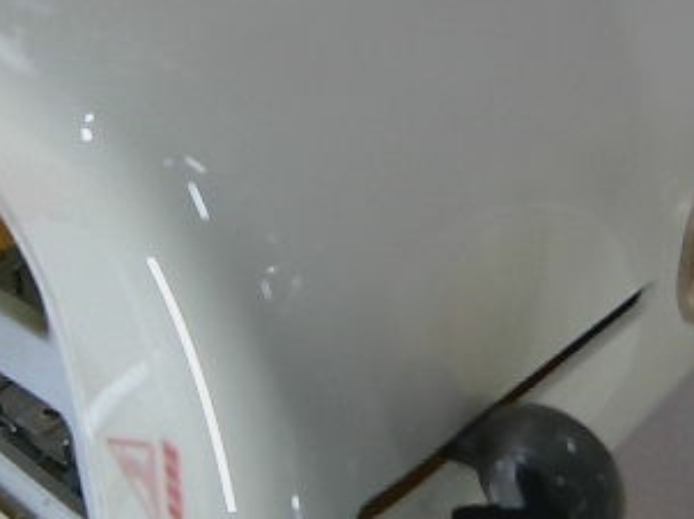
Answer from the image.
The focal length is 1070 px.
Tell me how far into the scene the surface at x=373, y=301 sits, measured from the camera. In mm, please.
The camera is 147 millimeters from the surface at x=373, y=301.
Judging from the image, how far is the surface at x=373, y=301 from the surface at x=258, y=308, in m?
Looks like 0.018 meters.
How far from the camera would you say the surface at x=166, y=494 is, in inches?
I'd estimate 6.1 inches.
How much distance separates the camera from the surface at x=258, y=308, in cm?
That's 13.8 centimeters.
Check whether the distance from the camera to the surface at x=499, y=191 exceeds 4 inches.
Yes.
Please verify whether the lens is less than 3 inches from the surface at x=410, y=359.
No.
